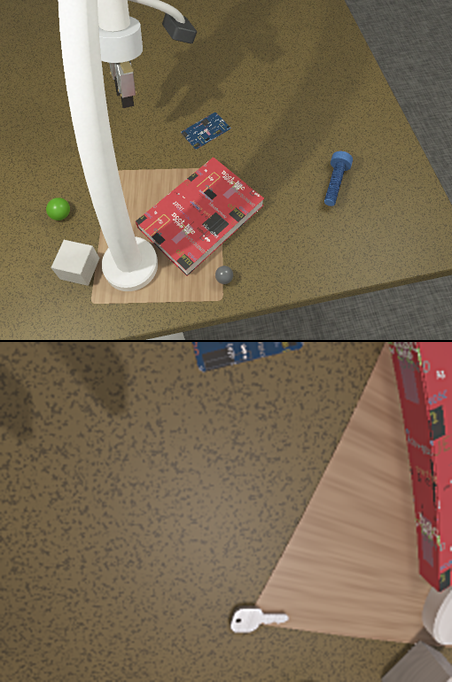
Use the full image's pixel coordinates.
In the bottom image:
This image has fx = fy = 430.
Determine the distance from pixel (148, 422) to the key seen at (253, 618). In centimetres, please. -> 14.0 cm
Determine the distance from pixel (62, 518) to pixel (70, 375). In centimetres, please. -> 7.1 cm
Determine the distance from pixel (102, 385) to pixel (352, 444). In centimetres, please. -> 13.7 cm
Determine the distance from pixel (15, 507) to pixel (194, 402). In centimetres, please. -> 10.1 cm
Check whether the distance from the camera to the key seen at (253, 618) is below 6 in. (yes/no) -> No
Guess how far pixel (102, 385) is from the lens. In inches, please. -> 7.3 in
